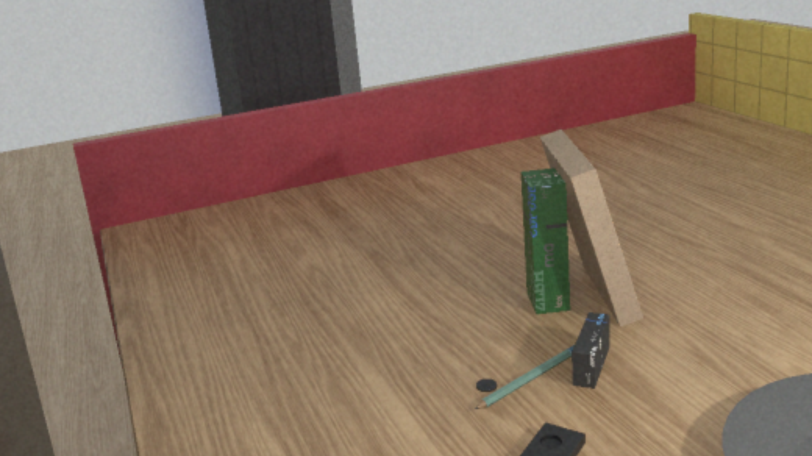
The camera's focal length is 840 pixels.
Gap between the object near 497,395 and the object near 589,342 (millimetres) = 5 millimeters
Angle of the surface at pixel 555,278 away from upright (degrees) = 0°
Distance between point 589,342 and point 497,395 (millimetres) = 91 millimeters
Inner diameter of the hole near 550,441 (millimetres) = 17 millimeters
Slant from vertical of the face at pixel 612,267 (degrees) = 0°
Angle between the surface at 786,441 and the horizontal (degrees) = 20°
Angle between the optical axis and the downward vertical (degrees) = 67°
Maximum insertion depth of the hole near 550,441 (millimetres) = 3 millimeters
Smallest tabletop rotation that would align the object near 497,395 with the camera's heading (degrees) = 53°
